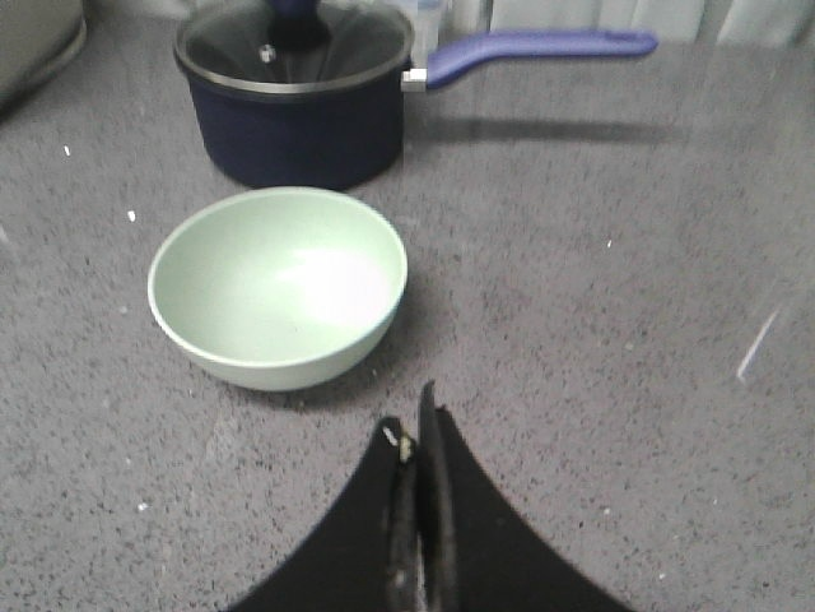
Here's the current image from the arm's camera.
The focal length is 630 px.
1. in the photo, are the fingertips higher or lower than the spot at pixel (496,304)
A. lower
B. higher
A
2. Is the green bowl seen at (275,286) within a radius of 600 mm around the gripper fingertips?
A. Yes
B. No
A
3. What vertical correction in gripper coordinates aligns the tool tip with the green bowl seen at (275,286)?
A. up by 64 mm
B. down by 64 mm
B
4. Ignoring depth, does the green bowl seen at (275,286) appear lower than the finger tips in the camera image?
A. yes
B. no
B
